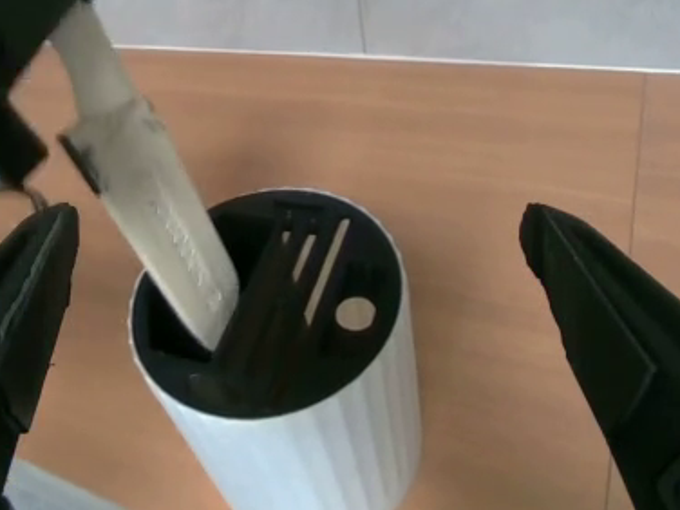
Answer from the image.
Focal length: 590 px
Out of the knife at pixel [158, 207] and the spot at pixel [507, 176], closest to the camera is the knife at pixel [158, 207].
